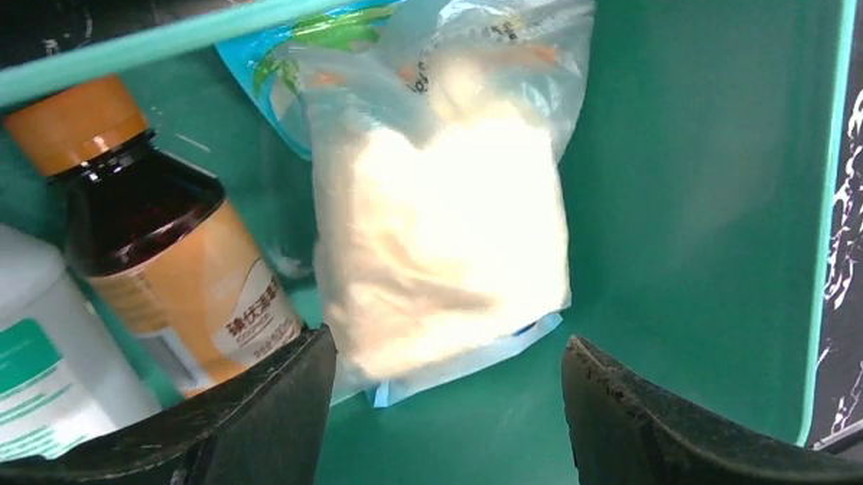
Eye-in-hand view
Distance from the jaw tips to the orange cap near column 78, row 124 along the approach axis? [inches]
1.2 inches

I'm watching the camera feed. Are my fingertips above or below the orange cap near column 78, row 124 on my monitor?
Below

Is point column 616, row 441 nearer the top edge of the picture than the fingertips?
No

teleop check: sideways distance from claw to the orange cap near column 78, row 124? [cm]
Left by 8.8 centimetres

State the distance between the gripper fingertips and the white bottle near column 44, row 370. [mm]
102 millimetres

